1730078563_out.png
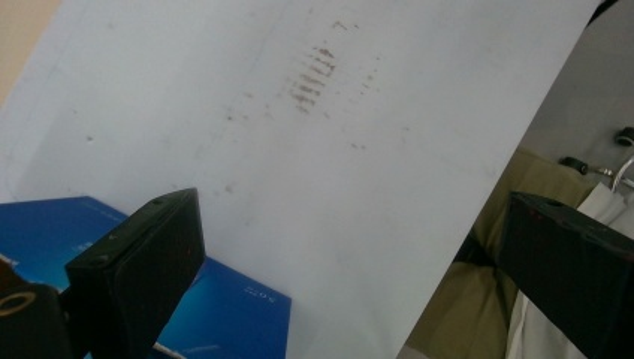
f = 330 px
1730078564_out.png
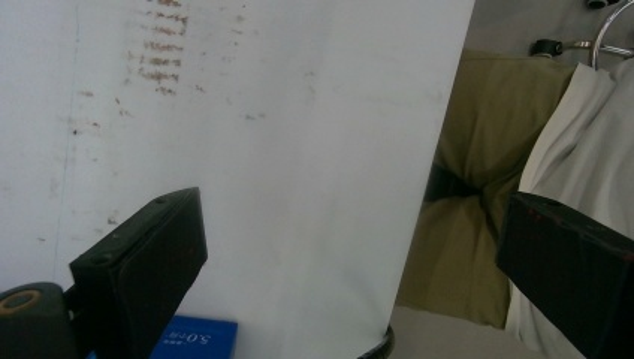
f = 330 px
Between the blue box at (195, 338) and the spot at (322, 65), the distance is 0.248 m.
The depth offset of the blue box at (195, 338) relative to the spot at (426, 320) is -0.789 m.
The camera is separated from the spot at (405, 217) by 0.290 m.
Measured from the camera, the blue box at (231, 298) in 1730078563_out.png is 0.287 m away.
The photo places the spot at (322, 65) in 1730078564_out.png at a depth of 0.265 m.
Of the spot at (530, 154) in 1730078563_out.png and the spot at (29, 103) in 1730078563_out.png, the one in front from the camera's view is the spot at (29, 103) in 1730078563_out.png.
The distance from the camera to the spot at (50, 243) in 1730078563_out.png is 0.244 m.
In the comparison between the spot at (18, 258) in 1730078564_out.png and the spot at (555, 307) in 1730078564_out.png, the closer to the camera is the spot at (555, 307) in 1730078564_out.png.
